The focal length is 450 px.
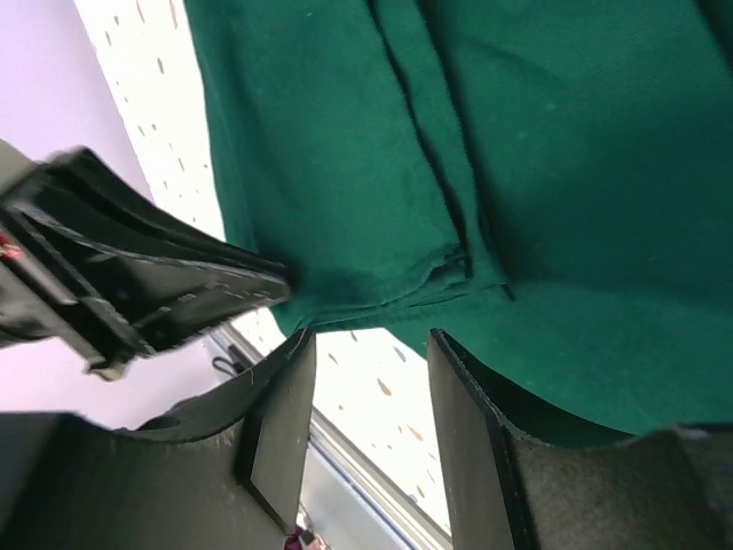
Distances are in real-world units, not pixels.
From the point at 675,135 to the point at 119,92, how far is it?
628 millimetres

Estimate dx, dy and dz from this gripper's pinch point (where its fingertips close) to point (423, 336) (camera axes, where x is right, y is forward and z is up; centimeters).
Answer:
(2.5, 7.7, -0.9)

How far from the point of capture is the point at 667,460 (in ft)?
0.111

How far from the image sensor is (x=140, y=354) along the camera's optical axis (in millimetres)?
237

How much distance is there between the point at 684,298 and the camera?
0.135 metres

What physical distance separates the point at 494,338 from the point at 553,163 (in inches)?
3.16

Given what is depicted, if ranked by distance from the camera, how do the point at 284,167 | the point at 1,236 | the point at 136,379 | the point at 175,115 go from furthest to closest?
1. the point at 136,379
2. the point at 175,115
3. the point at 284,167
4. the point at 1,236

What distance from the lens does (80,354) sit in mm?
219

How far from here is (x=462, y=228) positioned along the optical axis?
0.554 ft

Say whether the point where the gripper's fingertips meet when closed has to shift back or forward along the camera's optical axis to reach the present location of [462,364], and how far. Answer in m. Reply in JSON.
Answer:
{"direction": "back", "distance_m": 0.043}

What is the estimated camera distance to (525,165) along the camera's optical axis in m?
0.146

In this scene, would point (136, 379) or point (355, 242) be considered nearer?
point (355, 242)

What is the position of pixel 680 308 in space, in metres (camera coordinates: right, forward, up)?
(0.094, 0.137, -0.008)

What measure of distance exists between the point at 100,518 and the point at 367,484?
0.534 metres

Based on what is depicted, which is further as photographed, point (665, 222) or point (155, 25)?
point (155, 25)

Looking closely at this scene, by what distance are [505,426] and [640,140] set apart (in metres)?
0.094

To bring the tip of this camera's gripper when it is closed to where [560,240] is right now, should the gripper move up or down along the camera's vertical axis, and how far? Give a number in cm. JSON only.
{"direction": "up", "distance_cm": 3.2}

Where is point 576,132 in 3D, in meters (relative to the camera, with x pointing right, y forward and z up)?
(0.059, 0.130, 0.044)

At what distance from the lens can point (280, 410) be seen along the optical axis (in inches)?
3.58

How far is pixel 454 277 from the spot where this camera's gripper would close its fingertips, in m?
0.046

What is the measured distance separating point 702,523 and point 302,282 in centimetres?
23.6

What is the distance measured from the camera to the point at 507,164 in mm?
150

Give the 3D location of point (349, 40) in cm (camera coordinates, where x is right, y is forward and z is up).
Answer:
(-1.0, 17.3, 9.3)

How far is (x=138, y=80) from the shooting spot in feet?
1.590

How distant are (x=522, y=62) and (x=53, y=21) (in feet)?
2.116

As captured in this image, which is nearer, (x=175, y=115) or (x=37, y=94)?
(x=175, y=115)

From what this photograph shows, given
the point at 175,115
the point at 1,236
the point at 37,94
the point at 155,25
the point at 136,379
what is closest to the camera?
the point at 1,236
